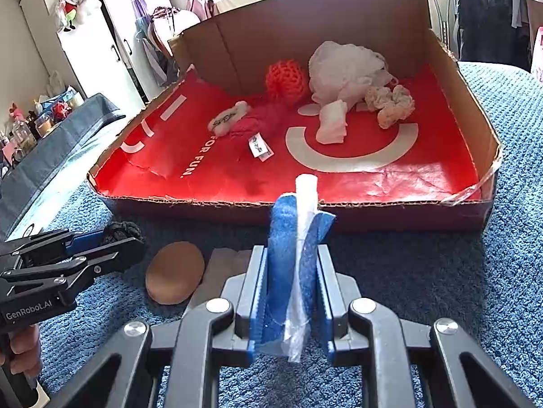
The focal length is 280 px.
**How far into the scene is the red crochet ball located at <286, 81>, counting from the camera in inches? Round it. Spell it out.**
Twelve inches.

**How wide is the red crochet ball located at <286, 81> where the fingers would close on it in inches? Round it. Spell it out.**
Two inches.

